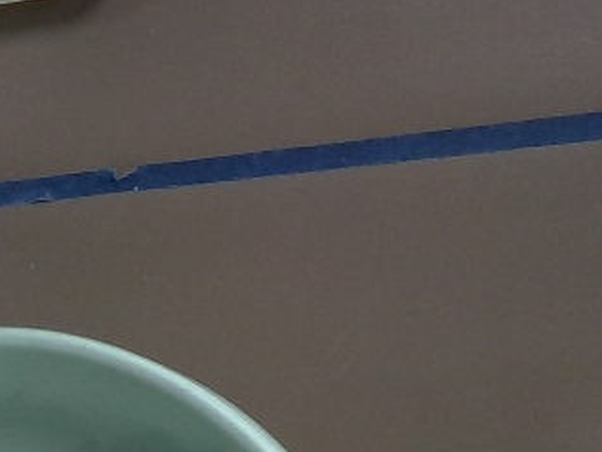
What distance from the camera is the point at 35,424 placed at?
0.19 metres

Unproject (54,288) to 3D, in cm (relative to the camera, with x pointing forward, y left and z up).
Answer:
(34.8, 9.7, -2.5)

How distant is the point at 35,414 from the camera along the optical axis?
0.19m

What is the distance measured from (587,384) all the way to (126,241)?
0.586 ft

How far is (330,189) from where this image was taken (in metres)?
0.33

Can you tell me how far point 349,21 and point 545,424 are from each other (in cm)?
16.3

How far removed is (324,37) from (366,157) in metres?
0.05

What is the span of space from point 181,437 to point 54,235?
0.17 metres

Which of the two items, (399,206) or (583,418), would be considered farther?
(399,206)

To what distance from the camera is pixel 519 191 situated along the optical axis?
12.34 inches

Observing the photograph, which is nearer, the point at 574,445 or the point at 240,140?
the point at 574,445

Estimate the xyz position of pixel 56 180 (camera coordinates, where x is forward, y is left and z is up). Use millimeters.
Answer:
(352, 97, 18)

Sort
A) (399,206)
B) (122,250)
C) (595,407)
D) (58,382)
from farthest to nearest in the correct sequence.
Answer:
(122,250) → (399,206) → (595,407) → (58,382)

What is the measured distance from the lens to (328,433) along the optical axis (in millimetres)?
320

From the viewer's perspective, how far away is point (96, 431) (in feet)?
0.64

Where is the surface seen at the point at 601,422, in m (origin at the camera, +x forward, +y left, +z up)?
(0.300, -0.103, -0.068)

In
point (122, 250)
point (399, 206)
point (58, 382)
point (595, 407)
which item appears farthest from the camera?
point (122, 250)

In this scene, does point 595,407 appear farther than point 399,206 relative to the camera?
No

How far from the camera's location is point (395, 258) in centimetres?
32.1

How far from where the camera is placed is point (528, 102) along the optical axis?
31.6 centimetres

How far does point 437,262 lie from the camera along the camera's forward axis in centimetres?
31.7

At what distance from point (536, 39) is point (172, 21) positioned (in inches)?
5.47

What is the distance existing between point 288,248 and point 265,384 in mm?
51
